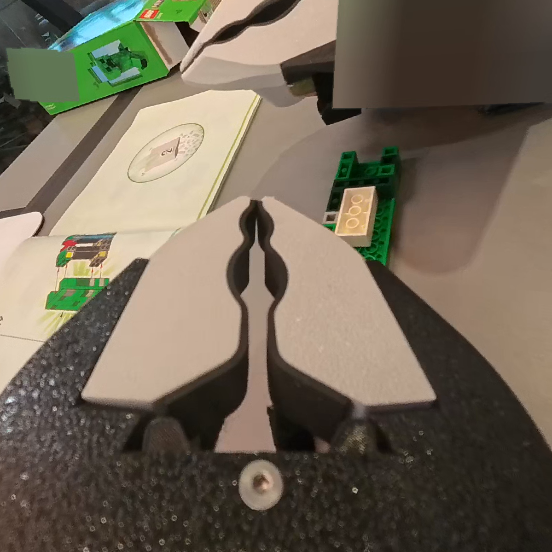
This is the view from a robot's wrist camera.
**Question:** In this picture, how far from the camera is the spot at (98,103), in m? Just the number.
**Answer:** 0.514

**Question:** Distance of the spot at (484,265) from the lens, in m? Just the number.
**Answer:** 0.167

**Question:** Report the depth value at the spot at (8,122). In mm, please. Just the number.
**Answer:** 2762

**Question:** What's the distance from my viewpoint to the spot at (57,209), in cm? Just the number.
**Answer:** 36.1

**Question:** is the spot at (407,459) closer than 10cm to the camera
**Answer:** Yes.

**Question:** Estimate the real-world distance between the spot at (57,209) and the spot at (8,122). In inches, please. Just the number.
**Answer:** 130.8

